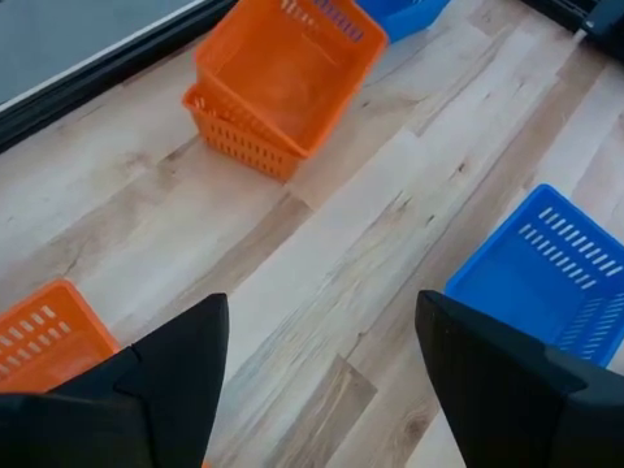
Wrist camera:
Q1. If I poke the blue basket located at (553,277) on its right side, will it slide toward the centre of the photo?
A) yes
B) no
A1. A

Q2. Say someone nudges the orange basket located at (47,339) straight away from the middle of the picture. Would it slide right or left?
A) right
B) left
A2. B

